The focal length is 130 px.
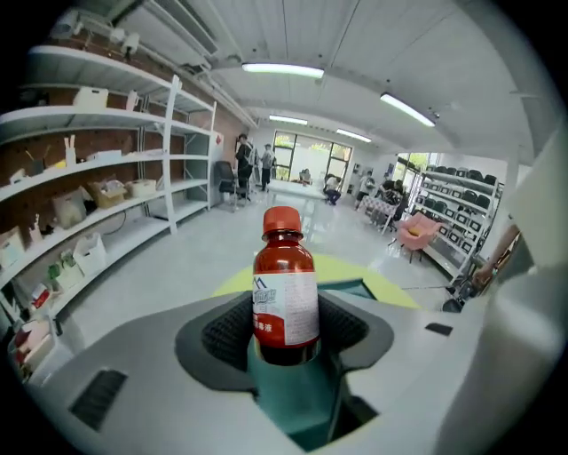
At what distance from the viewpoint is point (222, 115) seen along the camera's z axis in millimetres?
2620

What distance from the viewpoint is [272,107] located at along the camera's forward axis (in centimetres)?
286.3

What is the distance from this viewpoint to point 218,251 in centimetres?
143.2

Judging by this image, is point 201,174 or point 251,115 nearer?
point 201,174

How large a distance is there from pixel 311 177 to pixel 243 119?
3.288 metres

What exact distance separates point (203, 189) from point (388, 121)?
4391 mm

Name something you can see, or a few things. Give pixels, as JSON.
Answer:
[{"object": "dark green box", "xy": [307, 405]}, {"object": "bottle", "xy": [284, 285]}]

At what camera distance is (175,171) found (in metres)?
1.870

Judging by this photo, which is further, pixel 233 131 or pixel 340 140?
pixel 340 140

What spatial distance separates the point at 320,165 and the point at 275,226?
5.693 meters

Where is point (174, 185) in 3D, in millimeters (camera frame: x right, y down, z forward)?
(-1532, -580, 1517)

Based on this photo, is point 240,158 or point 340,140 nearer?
point 240,158

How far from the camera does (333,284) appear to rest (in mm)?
238

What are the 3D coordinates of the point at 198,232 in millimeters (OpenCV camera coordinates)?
(-1178, 75, 1654)

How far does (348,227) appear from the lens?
2949mm

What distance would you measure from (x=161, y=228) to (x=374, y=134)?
17.110 feet

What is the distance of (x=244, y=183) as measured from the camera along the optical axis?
2.736m

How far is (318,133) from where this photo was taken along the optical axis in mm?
4390
